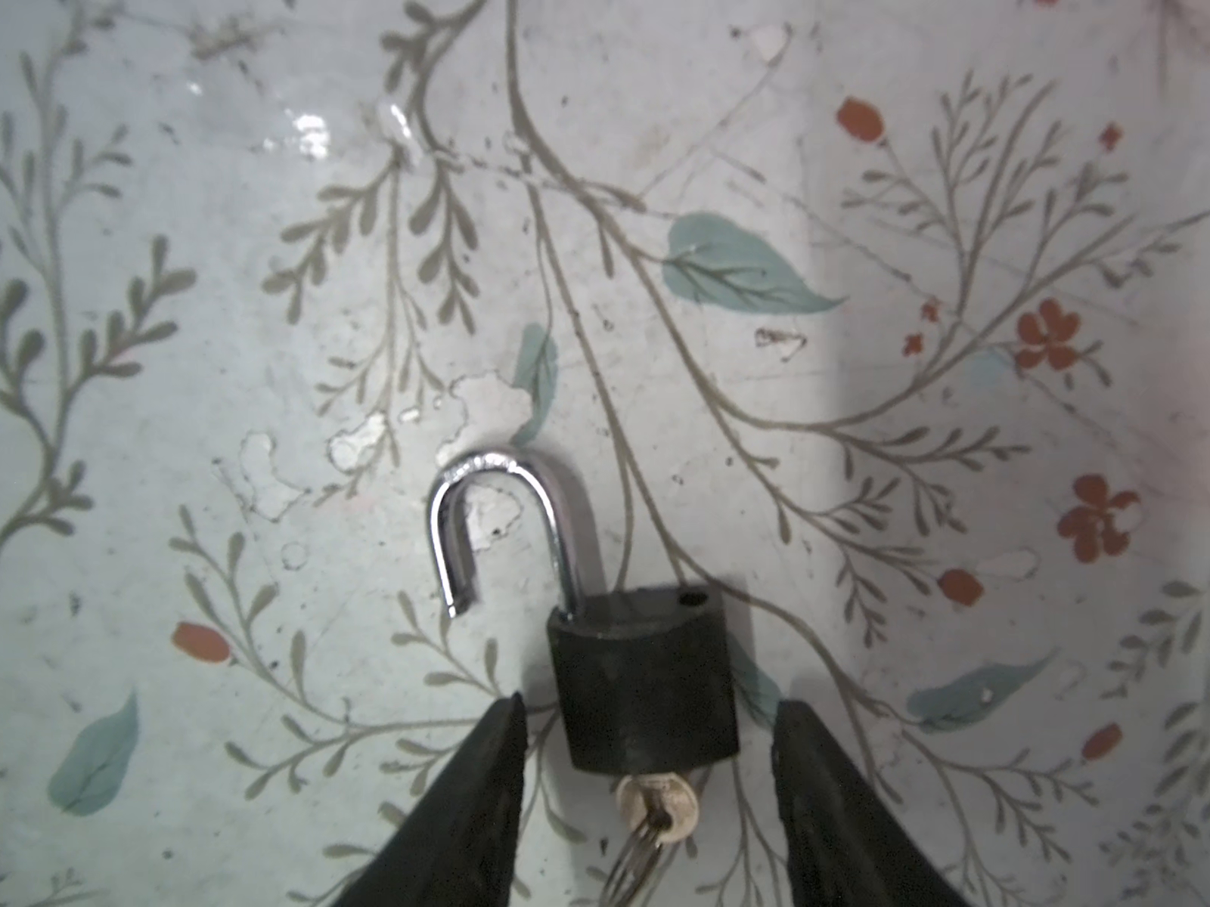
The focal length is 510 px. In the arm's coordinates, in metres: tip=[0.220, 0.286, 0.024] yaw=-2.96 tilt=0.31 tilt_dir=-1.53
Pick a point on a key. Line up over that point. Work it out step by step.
Key: pixel (657, 802)
Spot straight below the gripper: (645, 730)
Offset right in the picture ~ 0.002 m
Offset up in the picture ~ -0.021 m
Picture right, in the arm's axes = (cos(yaw), sin(yaw)) = (cos(-2.96), sin(-2.96)) = (-0.984, -0.181)
Picture up, in the arm's axes = (-sin(yaw), cos(yaw)) = (0.181, -0.984)
Move = offset right * picture right + offset up * picture up = 0.002 * (-0.984, -0.181) + (-0.021) * (0.181, -0.984) = (-0.006, 0.020) m
Goal = tip + move = (0.220, 0.286) + (-0.006, 0.020) = (0.214, 0.306) m
Length of the move = sqrt((-0.006)**2 + 0.020**2) = 0.021 m
Already lined up (within 0.02 m)? 0.021 >= 0.02, so no
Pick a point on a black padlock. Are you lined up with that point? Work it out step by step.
Black padlock: pixel (646, 682)
Spot straight below the gripper: (645, 730)
Offset right in the picture ~ 0.000 m
Offset up in the picture ~ 0.011 m
Picture right, in the arm's axes = (cos(yaw), sin(yaw)) = (cos(-2.96), sin(-2.96)) = (-0.984, -0.181)
Picture up, in the arm's axes = (-sin(yaw), cos(yaw)) = (0.181, -0.984)
Move = offset right * picture right + offset up * picture up = 0.000 * (-0.984, -0.181) + 0.011 * (0.181, -0.984) = (0.002, -0.011) m
Goal = tip + move = (0.220, 0.286) + (0.002, -0.011) = (0.222, 0.275) m
Length of the move = sqrt(0.002**2 + (-0.011)**2) = 0.011 m
Lined up (within 0.02 m)? 0.011 < 0.02, so yes
